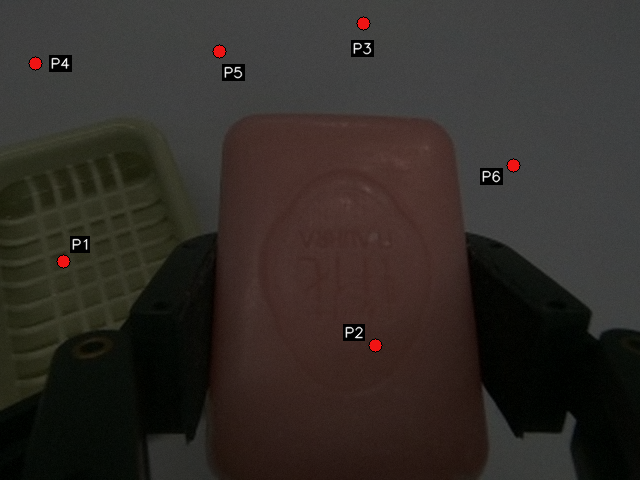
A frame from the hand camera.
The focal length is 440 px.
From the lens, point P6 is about 240 mm away.
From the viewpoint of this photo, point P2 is 78 mm away.
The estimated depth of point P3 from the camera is 277 mm.
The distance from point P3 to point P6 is 129 mm.
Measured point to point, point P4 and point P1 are 137 mm apart.
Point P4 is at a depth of 232 mm.
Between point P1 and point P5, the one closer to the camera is point P1.
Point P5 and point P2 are 227 mm apart.
